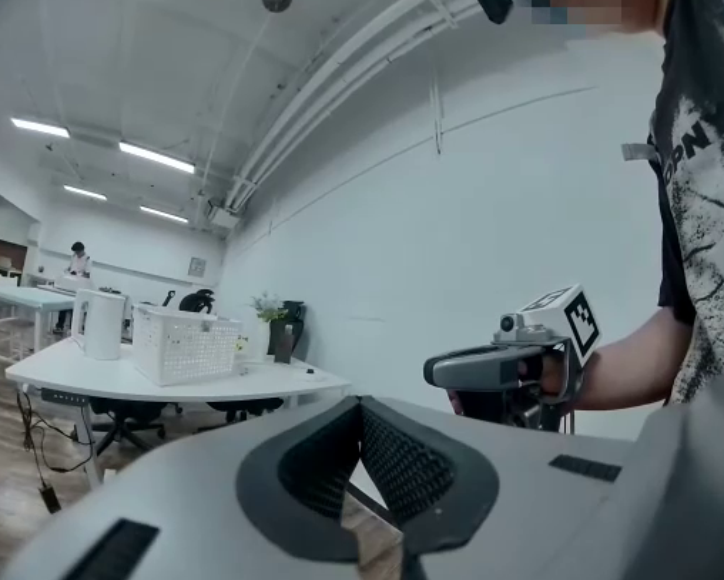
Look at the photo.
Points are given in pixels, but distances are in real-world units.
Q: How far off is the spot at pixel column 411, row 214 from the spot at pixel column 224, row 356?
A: About 44.8 inches
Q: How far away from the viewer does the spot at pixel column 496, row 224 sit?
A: About 32.3 inches
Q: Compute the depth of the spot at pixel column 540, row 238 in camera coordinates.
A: About 26.9 inches
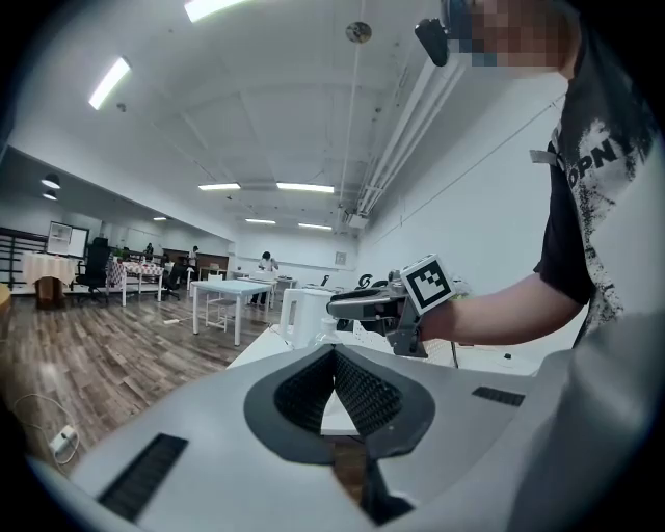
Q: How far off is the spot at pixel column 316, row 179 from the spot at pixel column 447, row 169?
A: About 129.5 inches
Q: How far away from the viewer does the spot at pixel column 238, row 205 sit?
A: About 203.3 inches
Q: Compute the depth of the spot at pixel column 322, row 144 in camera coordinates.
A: About 106.5 inches
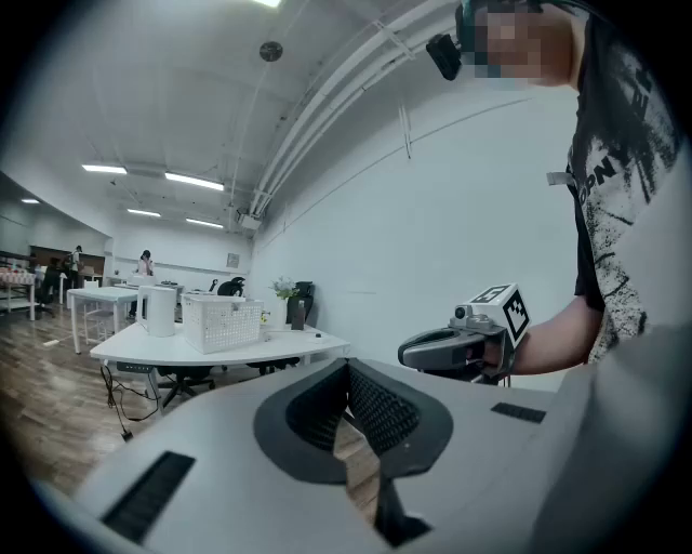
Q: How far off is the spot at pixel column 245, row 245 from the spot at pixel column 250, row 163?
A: About 123.4 inches
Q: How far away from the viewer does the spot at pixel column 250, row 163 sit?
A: About 109.2 inches
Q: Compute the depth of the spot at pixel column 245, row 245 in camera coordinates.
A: About 205.5 inches
